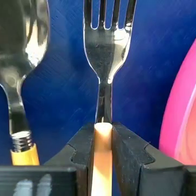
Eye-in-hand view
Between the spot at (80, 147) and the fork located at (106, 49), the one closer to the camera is the spot at (80, 147).
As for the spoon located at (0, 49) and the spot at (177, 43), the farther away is the spot at (177, 43).
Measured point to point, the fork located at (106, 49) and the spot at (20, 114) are 2.2 inches apart.
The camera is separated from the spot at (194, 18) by 5.3 inches.
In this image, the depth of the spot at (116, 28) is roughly 3.7 inches.
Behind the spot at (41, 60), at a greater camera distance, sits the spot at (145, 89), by 1.8 inches.
